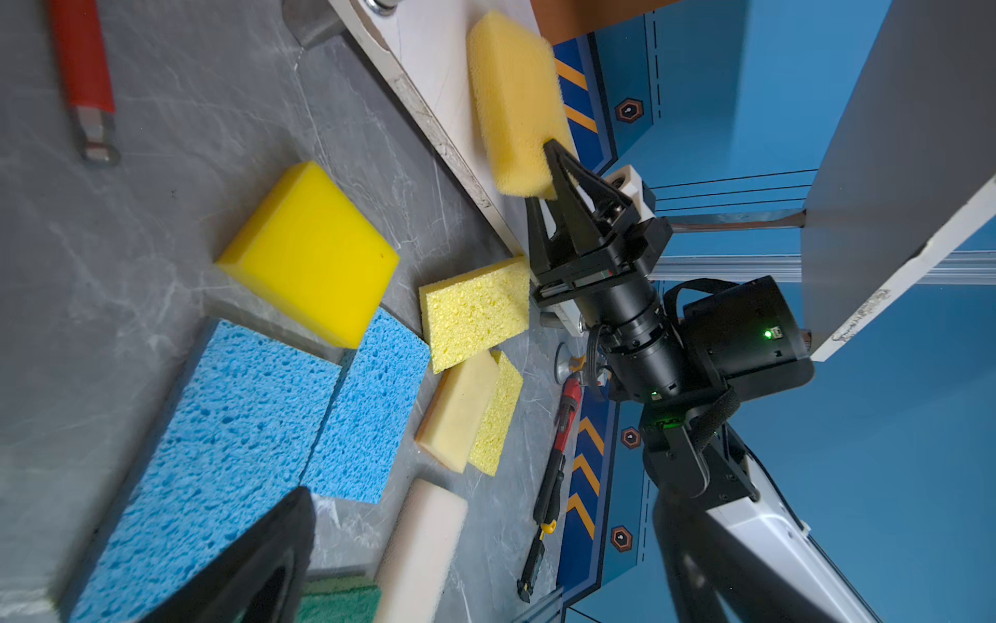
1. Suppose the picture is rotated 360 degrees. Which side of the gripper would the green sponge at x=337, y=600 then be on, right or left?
left
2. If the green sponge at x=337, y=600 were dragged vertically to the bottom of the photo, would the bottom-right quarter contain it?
no
